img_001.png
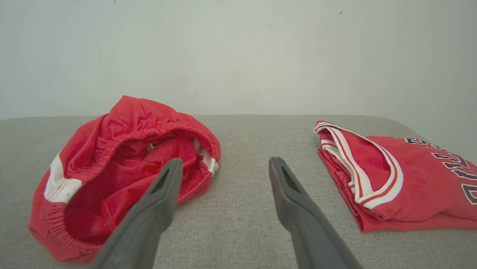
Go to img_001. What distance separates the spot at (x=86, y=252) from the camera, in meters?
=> 0.171 metres, roughly.
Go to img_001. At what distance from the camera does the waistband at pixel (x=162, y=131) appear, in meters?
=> 0.241 metres, roughly.
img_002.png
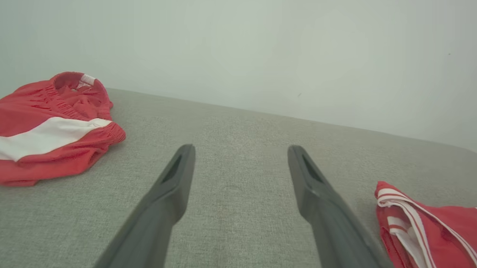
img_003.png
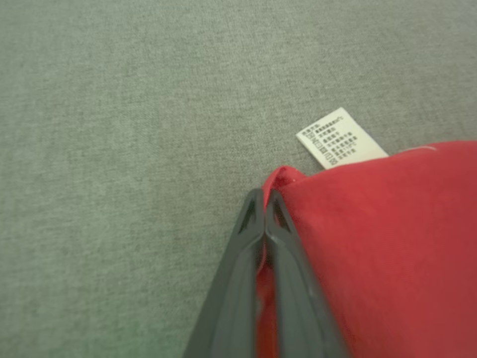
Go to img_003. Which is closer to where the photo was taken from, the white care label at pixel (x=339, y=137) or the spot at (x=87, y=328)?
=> That would be the spot at (x=87, y=328).
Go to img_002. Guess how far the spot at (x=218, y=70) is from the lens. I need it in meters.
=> 0.609 metres.
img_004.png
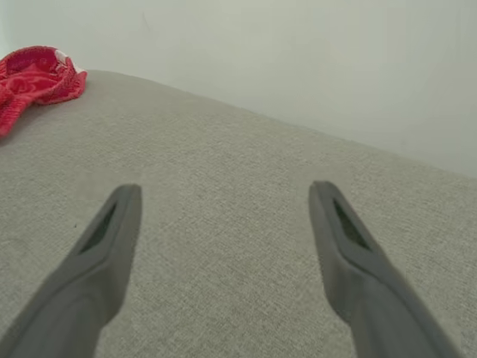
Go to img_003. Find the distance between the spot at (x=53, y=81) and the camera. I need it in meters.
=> About 0.119 metres from the camera.
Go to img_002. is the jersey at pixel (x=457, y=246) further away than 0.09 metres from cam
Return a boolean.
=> true
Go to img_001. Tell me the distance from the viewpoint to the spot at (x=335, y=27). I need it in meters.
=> It's about 0.577 metres away.
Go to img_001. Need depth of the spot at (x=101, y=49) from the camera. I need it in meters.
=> The depth is 0.622 metres.
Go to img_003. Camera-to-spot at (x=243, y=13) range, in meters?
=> Roughly 0.138 metres from the viewpoint.
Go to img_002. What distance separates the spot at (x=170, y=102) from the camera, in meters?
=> Approximately 0.426 metres.
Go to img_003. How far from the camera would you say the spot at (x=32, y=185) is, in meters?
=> The depth is 0.098 metres.
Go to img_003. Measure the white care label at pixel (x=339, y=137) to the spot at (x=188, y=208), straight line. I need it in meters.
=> roughly 0.072 metres
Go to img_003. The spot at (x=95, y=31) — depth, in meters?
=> The camera is 0.133 metres from the spot at (x=95, y=31).
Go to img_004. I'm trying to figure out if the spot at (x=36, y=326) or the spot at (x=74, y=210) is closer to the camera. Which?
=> The closer one is the spot at (x=36, y=326).
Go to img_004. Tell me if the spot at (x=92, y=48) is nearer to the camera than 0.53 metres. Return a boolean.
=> false
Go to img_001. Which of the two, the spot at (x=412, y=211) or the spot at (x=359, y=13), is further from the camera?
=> The more distant is the spot at (x=359, y=13).
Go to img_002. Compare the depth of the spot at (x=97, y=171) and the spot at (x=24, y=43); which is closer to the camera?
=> The nearer one is the spot at (x=97, y=171).
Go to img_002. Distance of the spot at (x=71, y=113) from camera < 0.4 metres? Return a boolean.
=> true
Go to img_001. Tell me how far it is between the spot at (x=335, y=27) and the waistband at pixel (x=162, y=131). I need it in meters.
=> About 0.543 metres apart.
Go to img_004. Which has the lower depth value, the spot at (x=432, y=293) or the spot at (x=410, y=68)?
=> Pretty sure it's the spot at (x=432, y=293).
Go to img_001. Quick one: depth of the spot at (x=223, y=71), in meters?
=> Looks like 0.635 metres.
